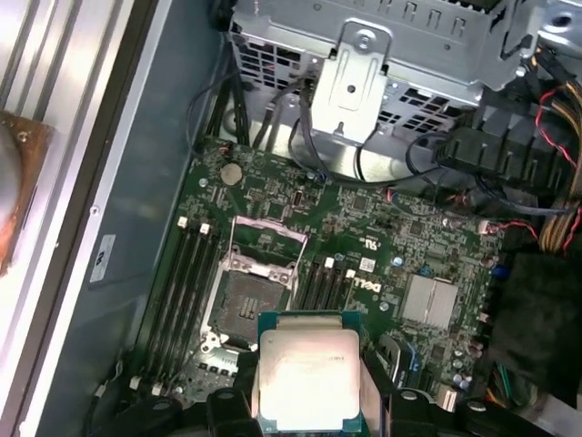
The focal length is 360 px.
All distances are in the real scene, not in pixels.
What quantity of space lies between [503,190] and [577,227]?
71mm

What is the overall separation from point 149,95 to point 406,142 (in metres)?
0.250

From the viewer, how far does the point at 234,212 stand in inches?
13.25

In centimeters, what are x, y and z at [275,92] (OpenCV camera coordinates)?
(-1.4, -12.9, 35.7)

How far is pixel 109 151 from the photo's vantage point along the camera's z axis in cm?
18.6

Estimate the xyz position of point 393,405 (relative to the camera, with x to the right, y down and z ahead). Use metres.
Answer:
(0.030, 0.053, 0.104)

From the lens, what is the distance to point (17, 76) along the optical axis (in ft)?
1.172

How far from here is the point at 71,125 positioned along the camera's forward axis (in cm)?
35.6

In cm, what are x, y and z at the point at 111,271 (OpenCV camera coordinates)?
(-11.9, 3.3, 24.0)

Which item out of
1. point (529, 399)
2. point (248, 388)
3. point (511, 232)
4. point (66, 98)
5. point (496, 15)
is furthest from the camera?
point (66, 98)

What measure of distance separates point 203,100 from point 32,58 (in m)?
0.191

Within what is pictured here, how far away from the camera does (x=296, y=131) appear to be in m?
0.352

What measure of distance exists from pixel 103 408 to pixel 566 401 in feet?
1.114

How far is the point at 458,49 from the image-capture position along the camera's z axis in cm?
26.2

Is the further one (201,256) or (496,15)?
(201,256)

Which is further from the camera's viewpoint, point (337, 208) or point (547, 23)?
point (337, 208)

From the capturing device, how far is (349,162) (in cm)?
35.5

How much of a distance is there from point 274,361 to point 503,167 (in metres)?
0.227

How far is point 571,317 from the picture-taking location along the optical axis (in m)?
0.243

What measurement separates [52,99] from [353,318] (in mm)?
368

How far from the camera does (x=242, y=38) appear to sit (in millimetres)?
268

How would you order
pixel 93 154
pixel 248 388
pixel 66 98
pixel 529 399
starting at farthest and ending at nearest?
pixel 66 98, pixel 529 399, pixel 93 154, pixel 248 388

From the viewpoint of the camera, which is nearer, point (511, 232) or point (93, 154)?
point (93, 154)
